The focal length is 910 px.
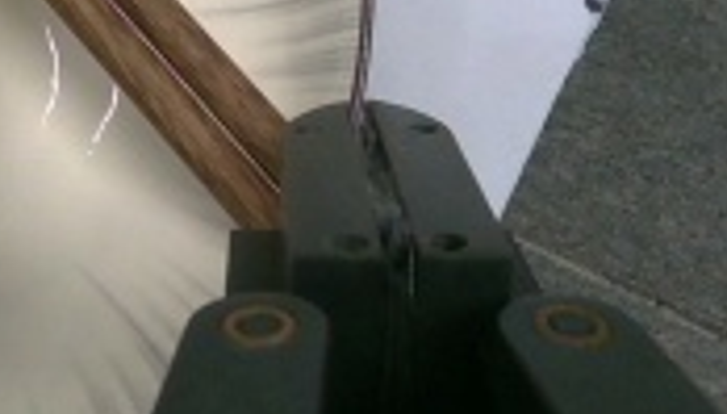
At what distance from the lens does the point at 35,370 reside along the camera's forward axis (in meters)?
0.14

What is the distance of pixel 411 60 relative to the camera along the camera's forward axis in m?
0.16

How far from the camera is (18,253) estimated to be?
143 millimetres

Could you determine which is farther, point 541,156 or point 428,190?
point 541,156

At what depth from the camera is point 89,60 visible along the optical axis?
144mm

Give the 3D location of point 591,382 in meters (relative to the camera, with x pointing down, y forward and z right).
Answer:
(0.012, 0.067, 0.016)

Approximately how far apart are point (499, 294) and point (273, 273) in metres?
0.02

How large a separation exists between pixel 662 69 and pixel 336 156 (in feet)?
2.82

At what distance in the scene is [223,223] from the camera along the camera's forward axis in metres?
0.14

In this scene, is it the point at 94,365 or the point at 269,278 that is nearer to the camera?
the point at 269,278

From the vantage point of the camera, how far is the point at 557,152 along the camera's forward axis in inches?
34.66

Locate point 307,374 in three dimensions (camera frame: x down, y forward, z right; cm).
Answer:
(1.2, 6.7, -0.4)

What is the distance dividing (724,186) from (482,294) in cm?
88.4

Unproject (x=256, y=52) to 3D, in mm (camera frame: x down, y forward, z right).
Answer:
(-25, 144, -17)

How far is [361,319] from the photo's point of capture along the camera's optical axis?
0.265ft

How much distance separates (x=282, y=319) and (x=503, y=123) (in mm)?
98

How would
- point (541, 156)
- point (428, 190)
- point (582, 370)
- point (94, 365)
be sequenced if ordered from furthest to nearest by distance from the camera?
point (541, 156) > point (94, 365) > point (428, 190) > point (582, 370)

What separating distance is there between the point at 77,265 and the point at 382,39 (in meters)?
0.07

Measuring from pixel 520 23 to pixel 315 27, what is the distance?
0.147 feet

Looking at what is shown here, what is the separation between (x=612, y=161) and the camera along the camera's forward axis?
2.907ft

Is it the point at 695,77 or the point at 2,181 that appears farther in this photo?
the point at 695,77

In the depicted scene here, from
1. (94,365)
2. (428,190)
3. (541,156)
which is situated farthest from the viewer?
(541,156)

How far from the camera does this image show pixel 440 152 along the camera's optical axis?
9.8 cm
